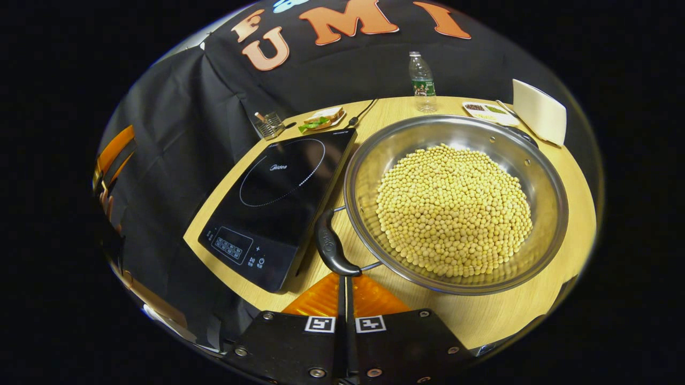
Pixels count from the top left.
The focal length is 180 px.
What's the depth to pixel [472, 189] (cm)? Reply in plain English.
In camera coordinates, pixel [472, 189] has a depth of 19 cm.
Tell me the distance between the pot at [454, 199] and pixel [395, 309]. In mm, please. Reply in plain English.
The actual distance between the pot at [454, 199] and pixel [395, 309] is close to 181 mm.
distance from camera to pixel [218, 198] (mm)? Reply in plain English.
The distance from the camera to pixel [218, 198] is 431 mm.
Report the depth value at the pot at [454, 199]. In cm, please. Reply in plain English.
Along the camera's viewing axis, the pot at [454, 199] is 19 cm out.
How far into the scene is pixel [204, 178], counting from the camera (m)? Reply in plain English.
The camera is separated from pixel [204, 178] by 0.81 m.
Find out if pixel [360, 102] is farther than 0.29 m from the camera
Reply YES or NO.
YES
